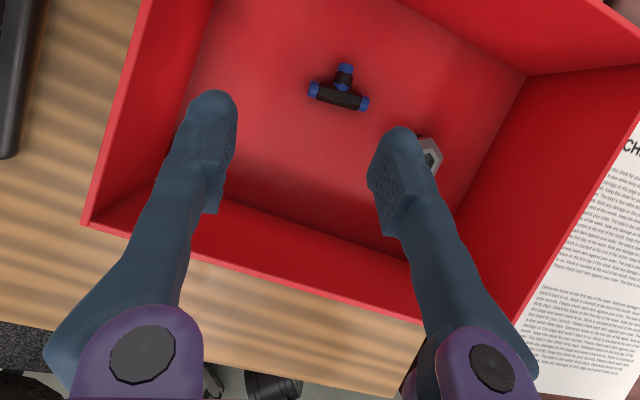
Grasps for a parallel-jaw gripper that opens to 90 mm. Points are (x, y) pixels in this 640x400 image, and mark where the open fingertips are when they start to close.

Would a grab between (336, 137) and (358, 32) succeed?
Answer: Yes

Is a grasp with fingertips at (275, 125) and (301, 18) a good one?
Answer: No

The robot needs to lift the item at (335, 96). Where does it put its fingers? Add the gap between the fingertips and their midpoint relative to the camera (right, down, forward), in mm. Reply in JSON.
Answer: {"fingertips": [[331, 119], [349, 49]], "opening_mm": 54, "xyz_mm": [16, -90, 256]}

